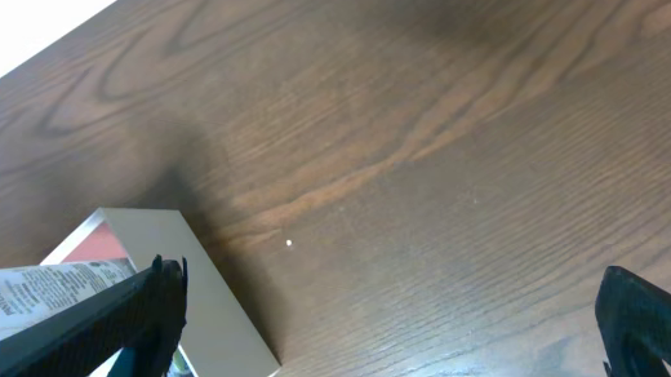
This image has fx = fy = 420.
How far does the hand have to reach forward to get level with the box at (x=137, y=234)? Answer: ~219 millimeters
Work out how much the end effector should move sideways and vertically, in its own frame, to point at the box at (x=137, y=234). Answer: Left by 218 millimeters, down by 148 millimeters
